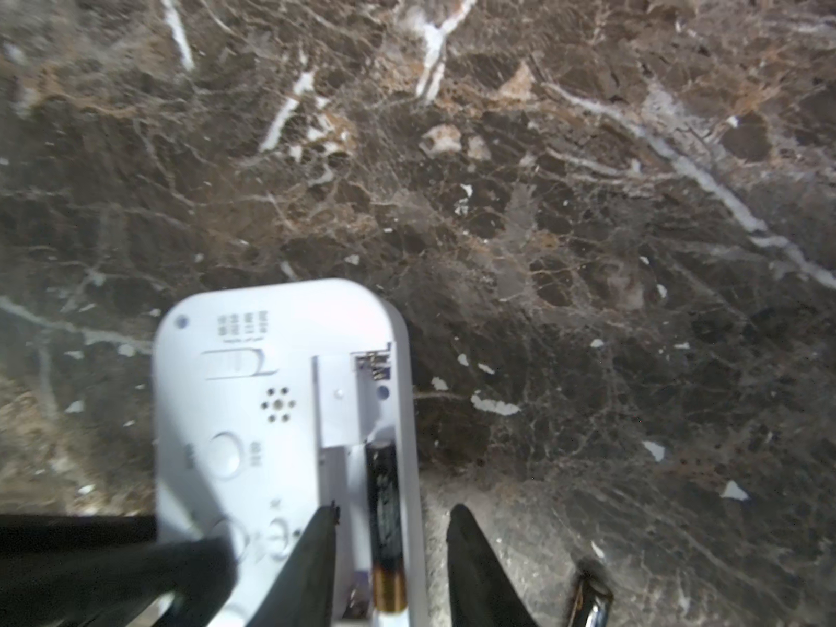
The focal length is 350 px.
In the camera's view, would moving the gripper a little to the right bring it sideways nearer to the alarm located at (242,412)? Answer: no
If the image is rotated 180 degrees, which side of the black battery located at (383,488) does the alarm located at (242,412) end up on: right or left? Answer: right
